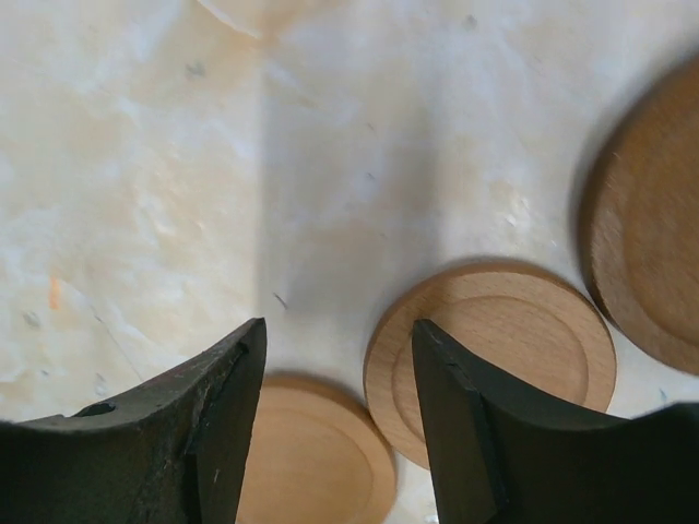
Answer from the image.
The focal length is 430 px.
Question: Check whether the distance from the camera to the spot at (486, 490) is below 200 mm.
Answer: Yes.

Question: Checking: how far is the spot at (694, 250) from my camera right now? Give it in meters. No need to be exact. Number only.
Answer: 0.13

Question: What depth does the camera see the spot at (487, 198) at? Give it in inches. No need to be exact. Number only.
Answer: 6

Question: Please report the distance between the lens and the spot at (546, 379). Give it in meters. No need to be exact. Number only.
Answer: 0.16

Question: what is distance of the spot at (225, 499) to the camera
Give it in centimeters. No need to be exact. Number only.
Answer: 10

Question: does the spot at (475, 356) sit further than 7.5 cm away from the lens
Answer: Yes.

